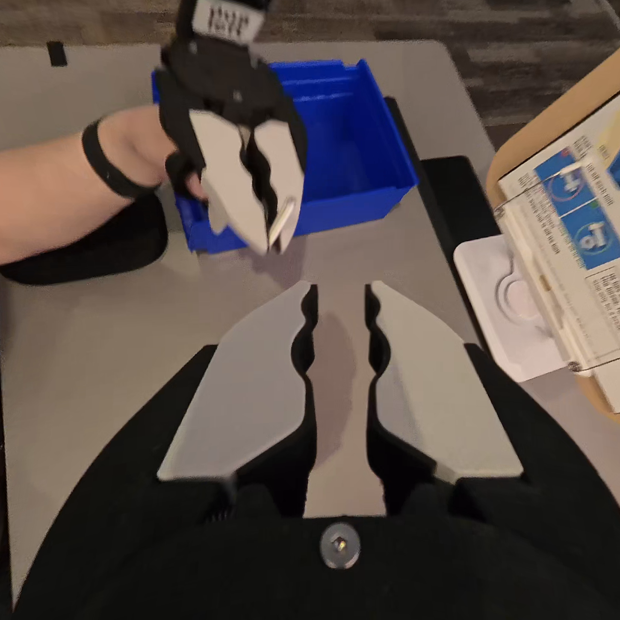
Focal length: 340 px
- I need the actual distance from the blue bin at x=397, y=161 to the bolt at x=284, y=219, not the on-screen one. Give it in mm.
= 321
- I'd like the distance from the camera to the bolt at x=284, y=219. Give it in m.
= 0.203
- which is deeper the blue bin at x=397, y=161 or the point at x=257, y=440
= blue bin at x=397, y=161
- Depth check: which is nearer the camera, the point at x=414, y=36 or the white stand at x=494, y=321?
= white stand at x=494, y=321
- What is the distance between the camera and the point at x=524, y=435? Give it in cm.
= 6.6
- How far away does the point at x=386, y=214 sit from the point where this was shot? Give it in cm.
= 50.8
